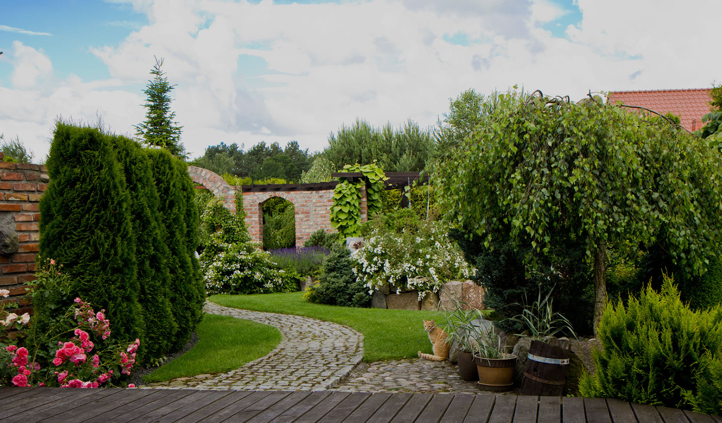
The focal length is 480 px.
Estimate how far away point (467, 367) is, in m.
4.457
